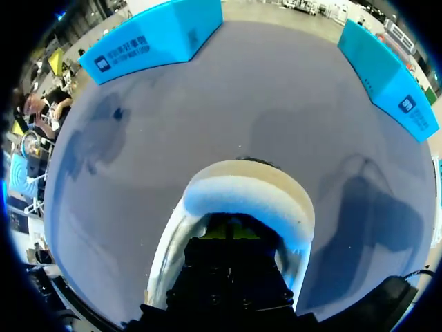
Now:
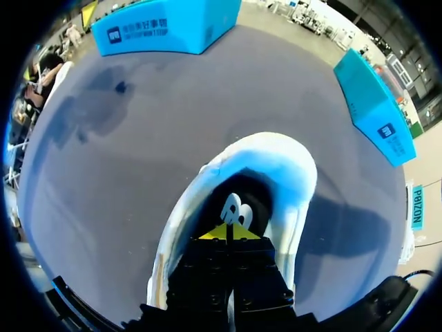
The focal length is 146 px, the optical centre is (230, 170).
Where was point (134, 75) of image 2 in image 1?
[128, 99]
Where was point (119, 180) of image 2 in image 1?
[129, 207]
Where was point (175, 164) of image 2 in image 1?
[178, 185]
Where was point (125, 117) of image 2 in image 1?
[126, 143]
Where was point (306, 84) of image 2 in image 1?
[311, 67]
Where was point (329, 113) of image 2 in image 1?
[343, 94]
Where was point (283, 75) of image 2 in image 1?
[284, 62]
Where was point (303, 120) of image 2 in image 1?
[317, 108]
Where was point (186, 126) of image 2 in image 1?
[185, 142]
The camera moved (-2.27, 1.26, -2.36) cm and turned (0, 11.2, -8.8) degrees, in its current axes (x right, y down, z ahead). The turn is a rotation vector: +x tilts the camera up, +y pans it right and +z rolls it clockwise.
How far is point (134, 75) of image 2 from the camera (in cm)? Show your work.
Match in image 1: (128, 99)
Lens distortion: too large to triangulate
Depth by eye ≈ 19.3 cm
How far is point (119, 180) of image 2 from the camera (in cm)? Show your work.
Match in image 1: (129, 207)
Lens distortion: too large to triangulate
Depth by eye ≈ 14.6 cm
